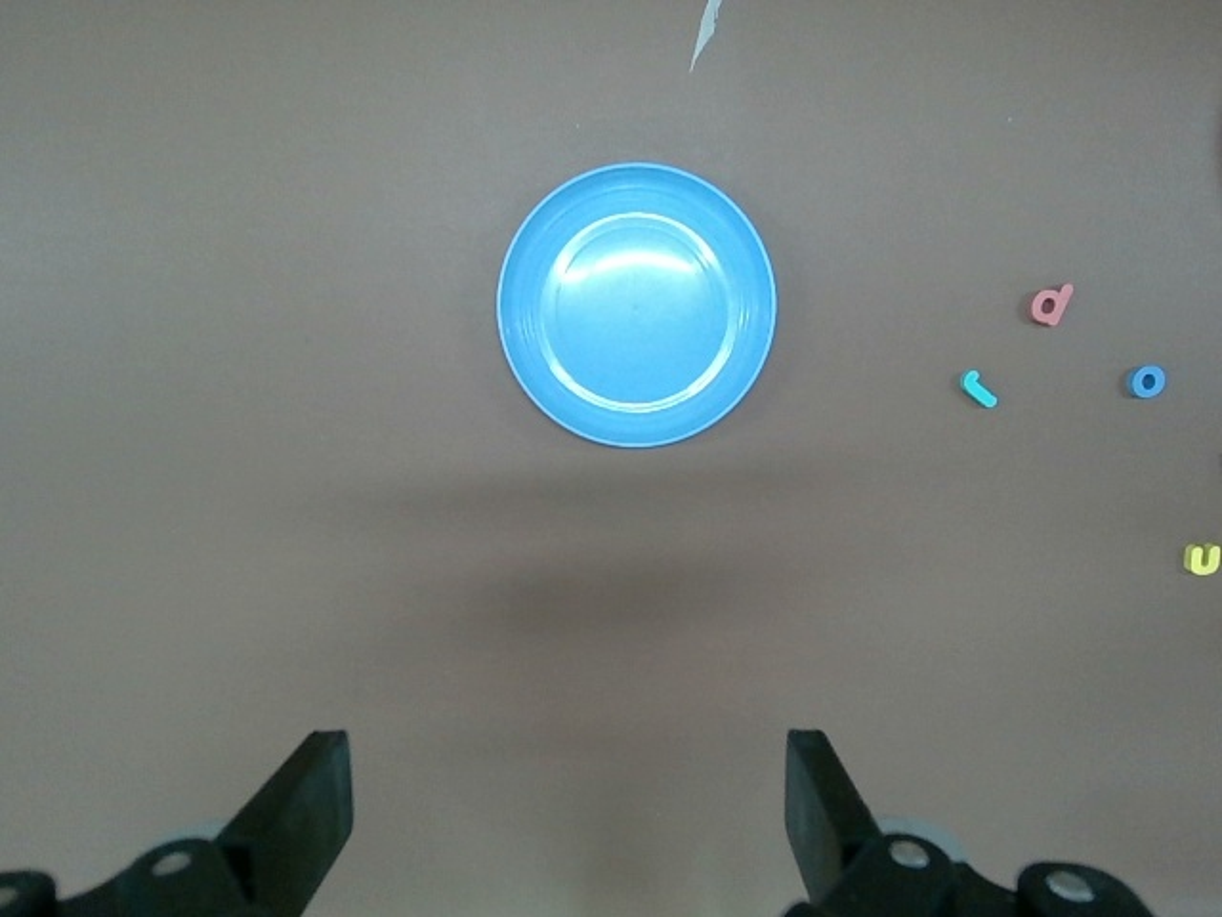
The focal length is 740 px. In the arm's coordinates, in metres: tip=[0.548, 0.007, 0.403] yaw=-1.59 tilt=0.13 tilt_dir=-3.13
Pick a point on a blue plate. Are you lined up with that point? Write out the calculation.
Blue plate: at (638, 287)
Going straight down, the gripper lands at: (600, 436)
Offset right in the image ≈ 0.031 m
Offset up in the image ≈ 0.107 m
Image right, in the arm's axes = (cos(yaw), sin(yaw)) = (cos(-1.59), sin(-1.59)) = (-0.019, -1.000)
Image up, in the arm's axes = (-sin(yaw), cos(yaw)) = (1.000, -0.019)
Move = offset right × image right + offset up × image up = 0.031 × (-0.019, -1.000) + 0.107 × (1.000, -0.019) = (0.106, -0.033) m
Target = tip + move = (0.548, 0.007) + (0.106, -0.033) = (0.654, -0.026) m
Length of the move = √(0.106² + (-0.033)²) = 0.111 m
Lined up (within 0.02 m)? 0.111 ≥ 0.02, so no
